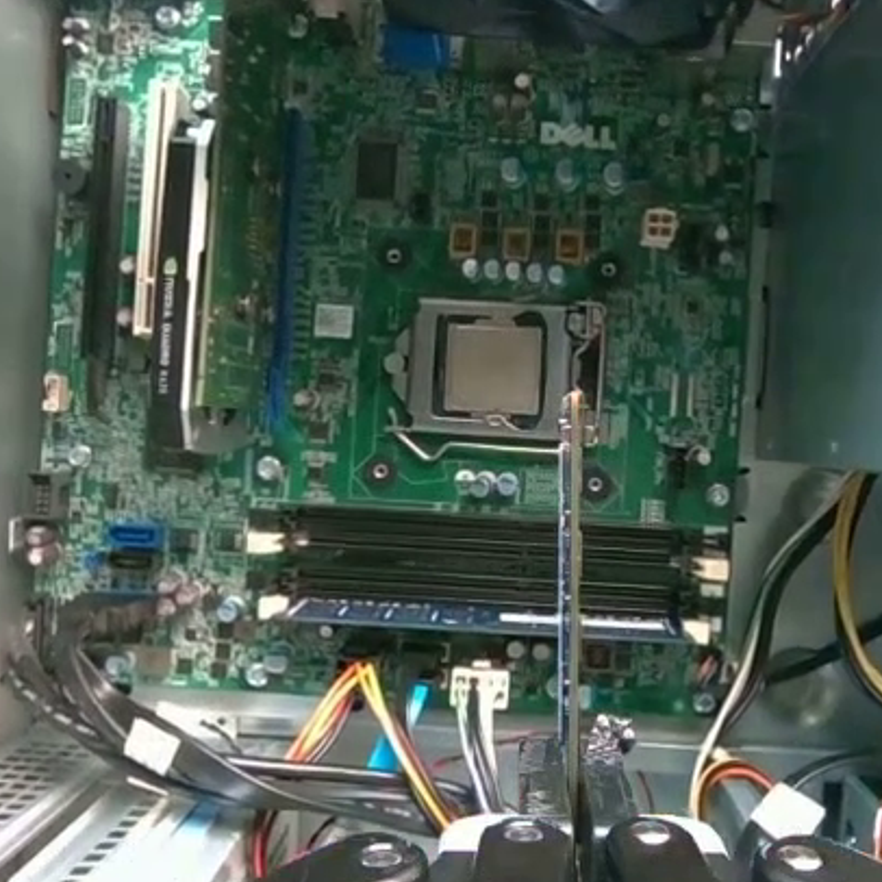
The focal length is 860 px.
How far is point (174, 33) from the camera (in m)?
0.30
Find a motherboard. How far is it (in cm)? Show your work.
Pixel: (357, 240)
Edges: (50, 305), (742, 375)
Size in pixels = √((742 - 50)² + (375 - 305)²) = 696 px
True size ≈ 24.4 cm
Distance from the camera = focal length × true size / size in pixels = 860 × 24.4 / 696 = 30.1 cm
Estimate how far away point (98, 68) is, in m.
0.30
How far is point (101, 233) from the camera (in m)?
0.29
